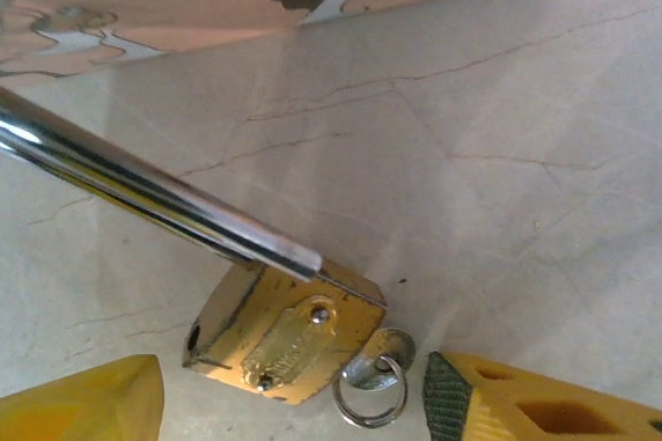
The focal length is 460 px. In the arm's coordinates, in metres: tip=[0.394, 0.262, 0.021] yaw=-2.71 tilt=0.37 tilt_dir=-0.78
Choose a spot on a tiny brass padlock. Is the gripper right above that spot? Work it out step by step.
Tiny brass padlock: pixel (288, 333)
Going straight down, the gripper lands at: (295, 379)
Offset right in the picture ≈ 0.000 m
Offset up in the picture ≈ 0.014 m
Picture right, in the arm's axes = (cos(yaw), sin(yaw)) = (cos(-2.71), sin(-2.71)) = (-0.908, -0.418)
Picture up, in the arm's axes = (-sin(yaw), cos(yaw)) = (0.418, -0.908)
Move = offset right × picture right + offset up × picture up = 0.000 × (-0.908, -0.418) + 0.014 × (0.418, -0.908) = (0.006, -0.013) m
New position = tip + move = (0.394, 0.262) + (0.006, -0.013) = (0.400, 0.249) m
Distance to move = √(0.006² + (-0.013)²) = 0.014 m
Lined up (within 0.02 m)? 0.014 < 0.02, so yes
